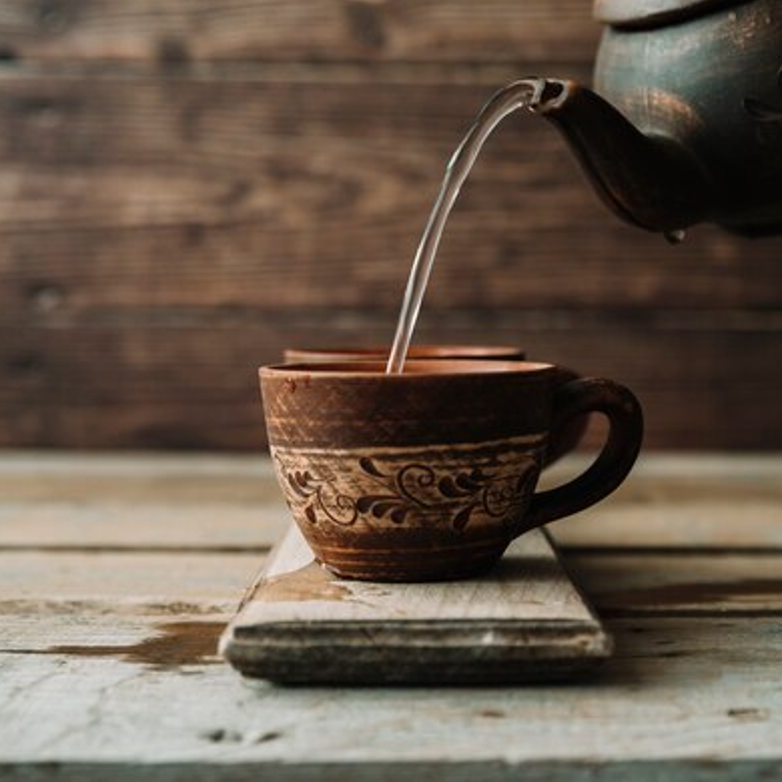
Input: How far back from the lens is the wooden serving board, in cm?
Output: About 51.2 cm
Input: how long the brown ceramic cup at pixel column 434, row 458 in real life
Measure in cm.
Output: About 10.3 cm
Input: will need to grip the stream of pouring tea, how wide is it
Measure in cm.
Output: About 0.6 cm
Input: Need to know the nearer one: the brown ceramic cup at pixel column 434, row 458 or the stream of pouring tea.
Output: The brown ceramic cup
Input: How long do you think the stream of pouring tea is, in cm?
Output: About 10.2 cm
